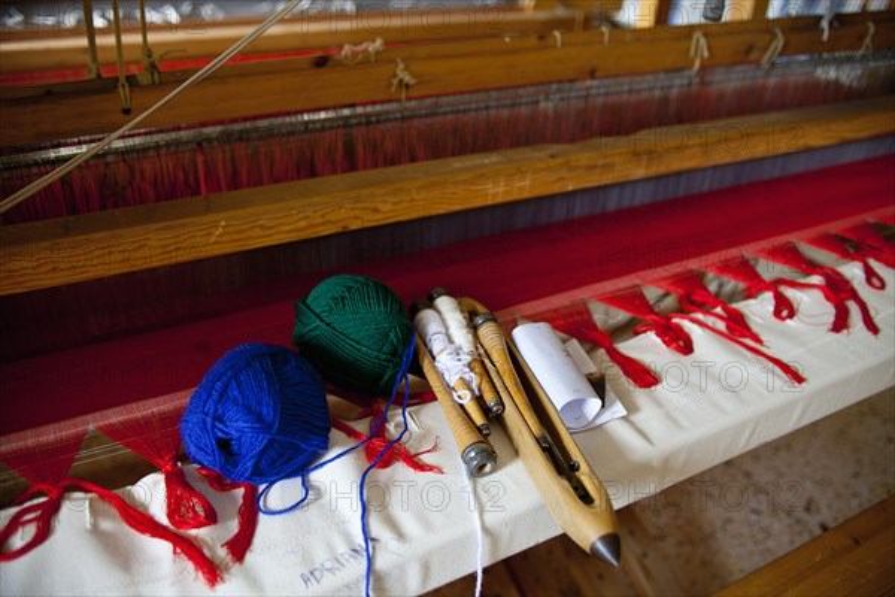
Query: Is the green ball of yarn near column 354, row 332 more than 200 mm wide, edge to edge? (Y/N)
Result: N
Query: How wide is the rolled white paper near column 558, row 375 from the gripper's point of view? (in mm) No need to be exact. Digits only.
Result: 29
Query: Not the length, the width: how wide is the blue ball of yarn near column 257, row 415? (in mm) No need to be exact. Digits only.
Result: 96
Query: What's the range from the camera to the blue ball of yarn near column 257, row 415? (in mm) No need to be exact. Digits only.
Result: 625
